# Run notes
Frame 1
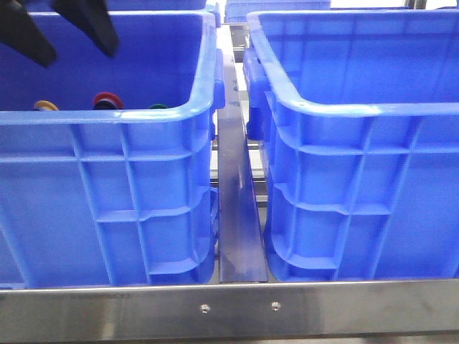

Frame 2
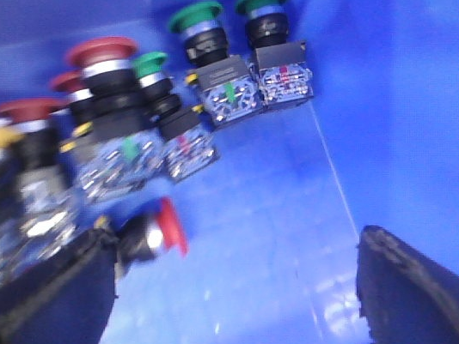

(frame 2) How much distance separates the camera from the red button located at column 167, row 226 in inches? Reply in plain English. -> Around 9.5 inches.
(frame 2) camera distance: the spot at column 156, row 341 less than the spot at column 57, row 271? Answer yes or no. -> no
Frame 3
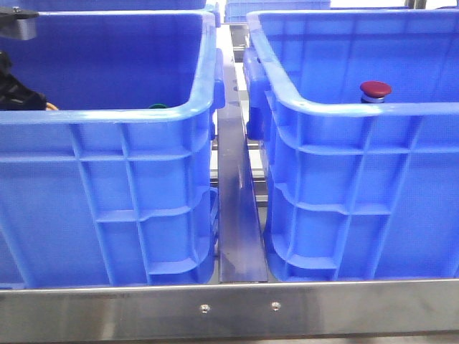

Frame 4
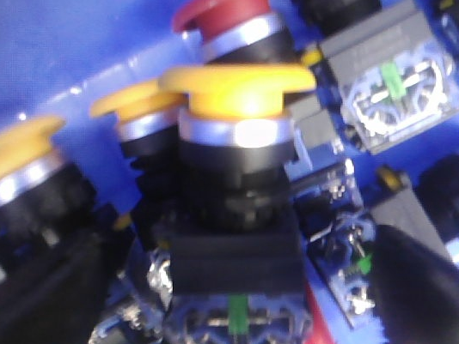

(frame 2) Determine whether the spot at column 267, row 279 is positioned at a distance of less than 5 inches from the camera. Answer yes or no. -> no
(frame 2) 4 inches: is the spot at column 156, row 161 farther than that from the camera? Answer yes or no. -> yes
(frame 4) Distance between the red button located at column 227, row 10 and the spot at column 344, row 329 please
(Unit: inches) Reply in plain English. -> Close to 4.8 inches.
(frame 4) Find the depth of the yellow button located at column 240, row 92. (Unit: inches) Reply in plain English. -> 3.6 inches or so.
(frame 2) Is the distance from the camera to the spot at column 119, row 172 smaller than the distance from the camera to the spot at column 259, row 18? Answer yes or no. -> yes
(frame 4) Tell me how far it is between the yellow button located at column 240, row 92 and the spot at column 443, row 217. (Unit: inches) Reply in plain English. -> ~3.3 inches
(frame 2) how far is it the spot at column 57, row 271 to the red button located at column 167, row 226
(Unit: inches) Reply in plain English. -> Just about 6.1 inches.
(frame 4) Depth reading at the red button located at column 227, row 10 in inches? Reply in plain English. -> It's 4.7 inches away.
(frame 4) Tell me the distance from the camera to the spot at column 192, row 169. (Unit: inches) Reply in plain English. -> About 4.1 inches from the camera.
